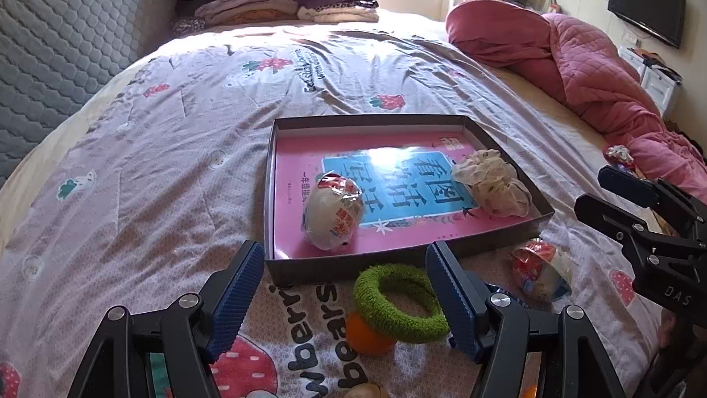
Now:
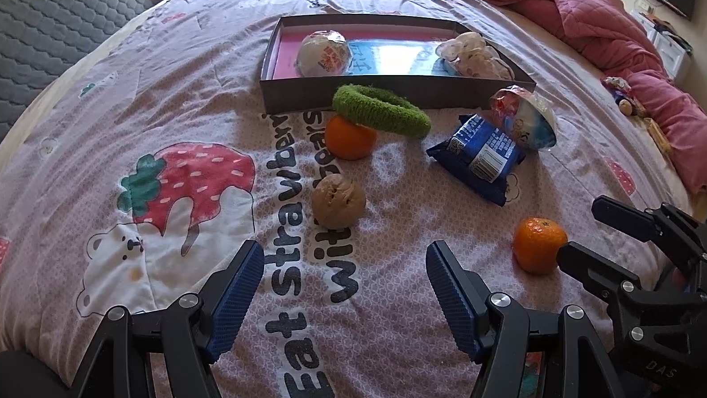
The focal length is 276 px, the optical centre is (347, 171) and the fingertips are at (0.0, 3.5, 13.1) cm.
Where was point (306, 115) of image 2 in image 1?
[320, 291]
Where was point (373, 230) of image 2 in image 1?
out of view
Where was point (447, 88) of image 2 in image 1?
[468, 246]
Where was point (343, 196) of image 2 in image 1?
out of view
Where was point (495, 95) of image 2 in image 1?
[518, 253]
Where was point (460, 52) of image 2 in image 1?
[480, 181]
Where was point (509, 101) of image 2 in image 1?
[532, 264]
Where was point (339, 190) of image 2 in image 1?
out of view
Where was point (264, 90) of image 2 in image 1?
[271, 268]
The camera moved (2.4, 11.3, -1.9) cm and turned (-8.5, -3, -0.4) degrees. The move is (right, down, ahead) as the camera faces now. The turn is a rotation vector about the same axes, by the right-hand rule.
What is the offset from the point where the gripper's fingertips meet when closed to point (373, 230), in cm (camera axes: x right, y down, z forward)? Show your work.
Match in image 1: out of view, so can't triangulate
Estimated depth ≈ 16.7 cm
Right of the camera = (x - centre x) · depth / focal length = (373 - 347) · 16.7 / 276 = 1.6 cm
Down from the camera = (y - centre y) · depth / focal length = (230 - 171) · 16.7 / 276 = 3.6 cm
From the fingertips = (right, down, depth) - fingertips = (1.6, 3.6, 16.7) - (0.0, 3.5, 13.1) = (1.6, 0.1, 3.6) cm
Would the fingertips close on that exact spot? no
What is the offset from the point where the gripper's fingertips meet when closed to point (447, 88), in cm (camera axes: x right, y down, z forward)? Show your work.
Match in image 1: (468, 246)
Lens distortion: too large to triangulate
Estimated depth ≈ 24.5 cm
Right of the camera ≈ 9.6 cm
Down from the camera ≈ -8.0 cm
From the fingertips = (right, down, depth) - fingertips = (9.6, -8.0, 24.5) - (0.0, 3.5, 13.1) = (9.6, -11.5, 11.4) cm
Would the fingertips close on that exact spot? no
